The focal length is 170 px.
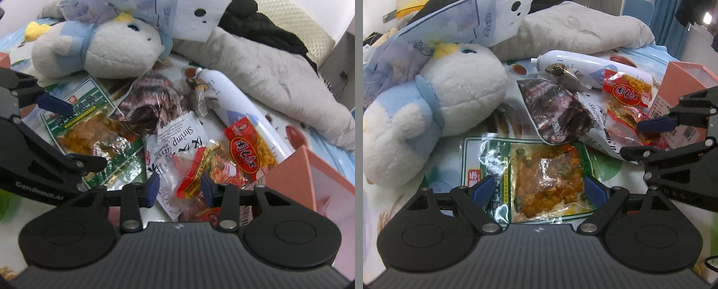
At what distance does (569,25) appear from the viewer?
39.4cm

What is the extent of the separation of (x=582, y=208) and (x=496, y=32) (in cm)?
26.2

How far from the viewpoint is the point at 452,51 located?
151 mm

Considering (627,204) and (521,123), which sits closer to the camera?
(627,204)

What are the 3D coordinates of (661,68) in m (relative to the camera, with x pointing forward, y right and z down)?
(0.425, 0.423, -0.245)

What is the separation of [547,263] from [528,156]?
0.445ft

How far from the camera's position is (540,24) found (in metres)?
0.310

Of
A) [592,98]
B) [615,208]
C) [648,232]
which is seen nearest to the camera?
[648,232]

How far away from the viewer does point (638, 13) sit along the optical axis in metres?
1.096

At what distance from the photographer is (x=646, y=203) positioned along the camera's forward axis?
0.068 meters

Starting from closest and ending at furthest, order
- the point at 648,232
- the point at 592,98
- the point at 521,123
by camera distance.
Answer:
the point at 648,232 < the point at 521,123 < the point at 592,98

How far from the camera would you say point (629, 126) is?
190mm

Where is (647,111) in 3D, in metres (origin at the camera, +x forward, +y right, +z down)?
(0.243, 0.187, -0.048)

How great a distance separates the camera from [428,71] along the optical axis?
140mm

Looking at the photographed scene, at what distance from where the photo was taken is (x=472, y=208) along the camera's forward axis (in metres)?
0.071

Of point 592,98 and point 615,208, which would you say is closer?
point 615,208

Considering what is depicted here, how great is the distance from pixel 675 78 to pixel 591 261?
0.239 meters

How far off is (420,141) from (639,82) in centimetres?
32.4

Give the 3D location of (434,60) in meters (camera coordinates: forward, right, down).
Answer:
(0.145, -0.121, -0.089)

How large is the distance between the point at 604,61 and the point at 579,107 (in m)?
0.144

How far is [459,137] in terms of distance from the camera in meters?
0.196

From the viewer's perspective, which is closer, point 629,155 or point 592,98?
point 629,155

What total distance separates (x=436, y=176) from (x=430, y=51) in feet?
0.492
